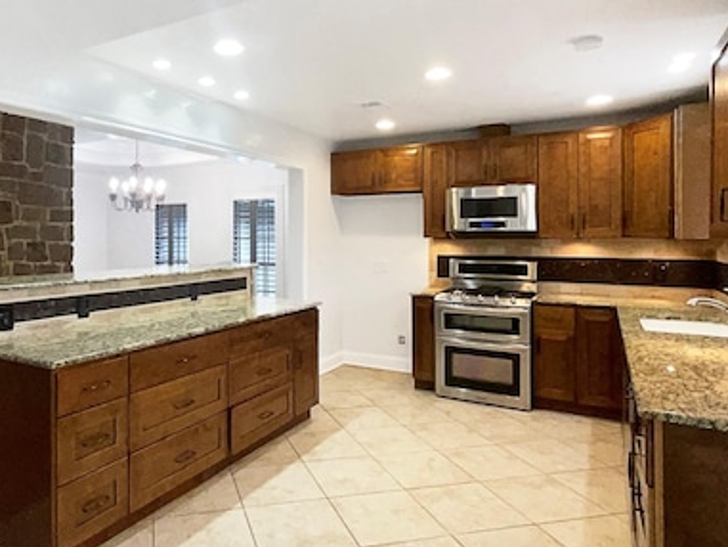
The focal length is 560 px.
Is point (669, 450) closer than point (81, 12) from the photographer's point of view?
Yes

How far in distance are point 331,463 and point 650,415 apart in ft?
7.23

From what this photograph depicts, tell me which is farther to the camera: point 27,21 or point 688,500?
point 27,21

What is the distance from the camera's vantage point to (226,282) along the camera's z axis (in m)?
4.05

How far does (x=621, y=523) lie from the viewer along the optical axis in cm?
289

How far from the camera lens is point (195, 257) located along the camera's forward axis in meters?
7.88

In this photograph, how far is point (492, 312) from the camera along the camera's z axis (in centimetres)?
494

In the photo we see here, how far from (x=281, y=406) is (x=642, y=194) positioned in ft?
10.5

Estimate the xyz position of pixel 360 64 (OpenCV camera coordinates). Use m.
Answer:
(-0.06, -1.25, 3.55)

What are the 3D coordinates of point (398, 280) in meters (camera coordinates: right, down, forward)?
(0.32, 0.09, 6.07)

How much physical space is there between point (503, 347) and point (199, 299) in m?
2.60

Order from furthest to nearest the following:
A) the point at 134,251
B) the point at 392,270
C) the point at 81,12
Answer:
the point at 134,251, the point at 392,270, the point at 81,12

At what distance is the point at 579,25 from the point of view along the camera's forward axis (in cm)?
312

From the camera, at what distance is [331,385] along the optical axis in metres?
5.41

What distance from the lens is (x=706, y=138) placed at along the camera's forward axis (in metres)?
4.27

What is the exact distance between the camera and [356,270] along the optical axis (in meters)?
6.23

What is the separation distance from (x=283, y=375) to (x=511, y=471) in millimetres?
1543

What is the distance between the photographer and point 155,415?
8.43 feet

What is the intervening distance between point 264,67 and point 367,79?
72cm

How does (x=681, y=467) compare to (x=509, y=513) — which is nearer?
(x=681, y=467)

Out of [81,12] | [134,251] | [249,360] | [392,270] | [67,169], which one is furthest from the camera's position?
[134,251]

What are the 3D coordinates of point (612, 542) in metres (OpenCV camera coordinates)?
(1.11, 1.24, 2.70)

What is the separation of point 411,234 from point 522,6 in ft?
10.8
